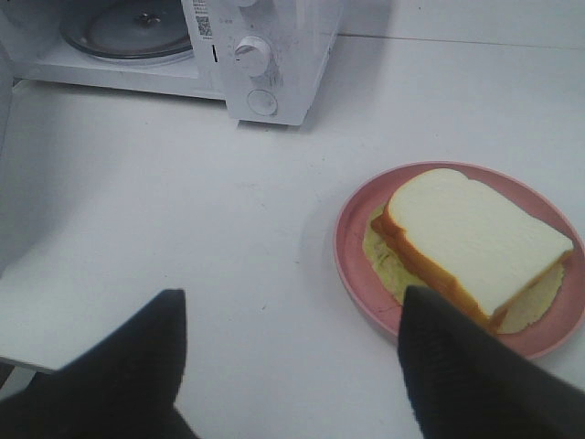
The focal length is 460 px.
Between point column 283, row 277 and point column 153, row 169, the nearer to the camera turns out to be point column 283, row 277.
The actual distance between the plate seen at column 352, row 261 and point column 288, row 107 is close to 20.3 cm.
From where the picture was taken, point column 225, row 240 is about 45.3 cm away.
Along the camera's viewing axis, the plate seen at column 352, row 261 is 41.6 cm out.
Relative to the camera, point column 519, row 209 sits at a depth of 39.0 cm.
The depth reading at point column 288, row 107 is 52.3 cm.
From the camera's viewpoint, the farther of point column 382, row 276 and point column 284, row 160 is point column 284, row 160.
